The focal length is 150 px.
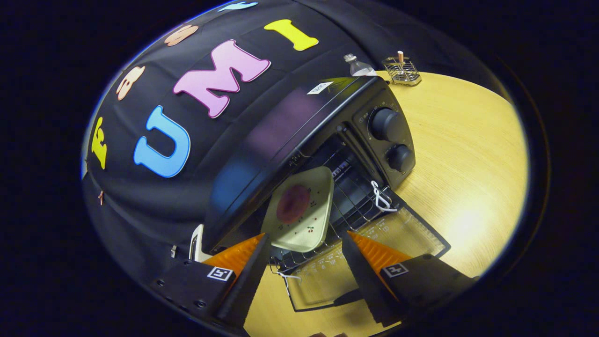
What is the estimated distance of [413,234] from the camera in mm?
165

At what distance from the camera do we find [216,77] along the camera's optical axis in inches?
16.90

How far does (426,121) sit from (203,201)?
90.8 cm

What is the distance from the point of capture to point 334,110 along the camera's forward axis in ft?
0.366

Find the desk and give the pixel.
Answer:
(468,154)

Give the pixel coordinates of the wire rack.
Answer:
(348, 206)

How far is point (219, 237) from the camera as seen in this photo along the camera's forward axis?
6.00 inches

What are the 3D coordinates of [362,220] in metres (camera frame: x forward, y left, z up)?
(0.179, -0.076, -0.067)

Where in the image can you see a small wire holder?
[402, 70]

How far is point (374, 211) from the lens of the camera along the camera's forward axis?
17.5 cm

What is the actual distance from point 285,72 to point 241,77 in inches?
7.55

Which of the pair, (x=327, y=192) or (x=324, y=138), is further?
(x=327, y=192)

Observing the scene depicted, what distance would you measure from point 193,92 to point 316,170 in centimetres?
64.2

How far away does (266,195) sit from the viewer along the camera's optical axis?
5.32 inches

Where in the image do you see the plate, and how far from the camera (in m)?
[302,208], 0.229 m

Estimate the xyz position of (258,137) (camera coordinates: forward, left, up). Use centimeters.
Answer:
(22.2, 7.0, 6.6)

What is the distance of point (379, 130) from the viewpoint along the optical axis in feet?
0.408

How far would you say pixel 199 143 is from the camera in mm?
530

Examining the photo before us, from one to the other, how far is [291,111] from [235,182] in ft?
0.421

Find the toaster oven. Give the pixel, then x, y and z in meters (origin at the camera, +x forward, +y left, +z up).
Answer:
(299, 140), at (0.120, 0.003, 0.031)

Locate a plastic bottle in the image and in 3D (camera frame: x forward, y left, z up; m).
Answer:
(359, 65), at (0.252, -0.131, 0.293)

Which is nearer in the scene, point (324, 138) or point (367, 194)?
point (324, 138)
